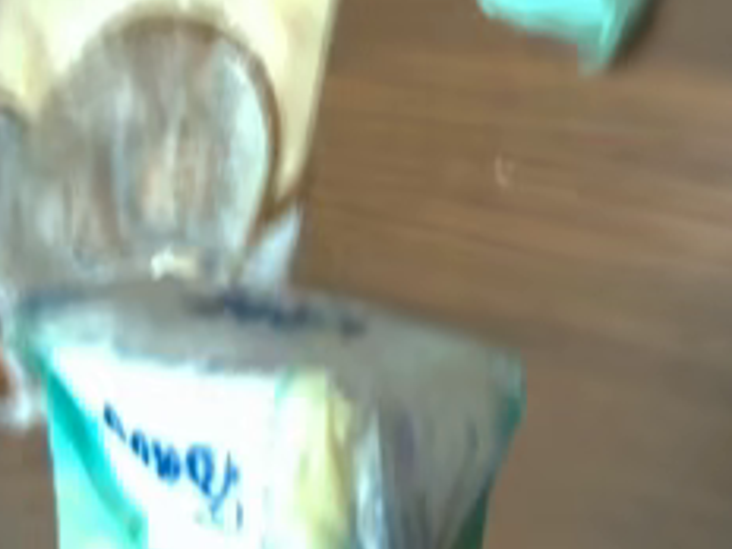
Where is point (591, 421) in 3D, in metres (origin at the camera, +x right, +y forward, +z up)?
(0.061, 0.278, -0.040)

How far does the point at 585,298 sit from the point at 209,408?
0.649ft

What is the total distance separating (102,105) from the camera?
346 millimetres

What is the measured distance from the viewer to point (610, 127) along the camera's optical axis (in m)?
0.275

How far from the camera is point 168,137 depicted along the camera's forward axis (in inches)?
13.36

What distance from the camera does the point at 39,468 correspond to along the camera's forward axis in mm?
417

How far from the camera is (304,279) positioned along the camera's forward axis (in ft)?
1.096

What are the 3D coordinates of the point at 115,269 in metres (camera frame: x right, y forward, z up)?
(-0.083, 0.340, 0.001)

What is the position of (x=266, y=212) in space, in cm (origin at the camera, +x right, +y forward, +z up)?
(-3.2, 33.3, 2.0)

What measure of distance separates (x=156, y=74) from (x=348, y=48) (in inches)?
2.58

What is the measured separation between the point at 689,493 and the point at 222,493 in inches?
7.72

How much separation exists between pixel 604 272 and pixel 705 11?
71mm

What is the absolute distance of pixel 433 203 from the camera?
1.006 feet

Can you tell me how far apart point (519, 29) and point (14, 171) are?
0.175 m

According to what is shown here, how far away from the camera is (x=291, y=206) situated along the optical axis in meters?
0.332

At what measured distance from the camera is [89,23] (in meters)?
0.343

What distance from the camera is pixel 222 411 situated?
95mm
